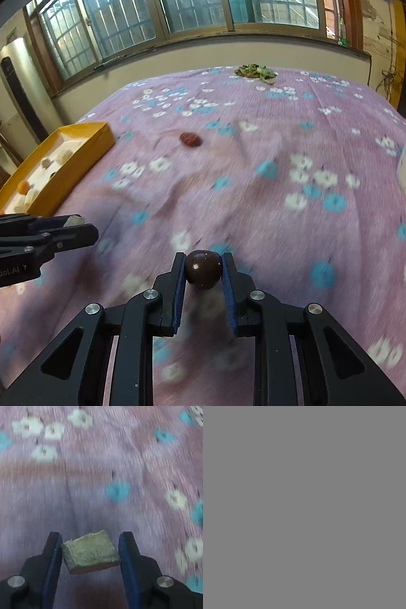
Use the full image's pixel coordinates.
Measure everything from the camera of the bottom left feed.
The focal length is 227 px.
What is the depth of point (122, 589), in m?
0.14
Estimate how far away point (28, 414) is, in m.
0.19
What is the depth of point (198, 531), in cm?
16.9
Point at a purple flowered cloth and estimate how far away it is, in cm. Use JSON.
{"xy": [56, 491], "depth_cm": 16.1}
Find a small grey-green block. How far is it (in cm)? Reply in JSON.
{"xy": [90, 552], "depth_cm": 10.2}
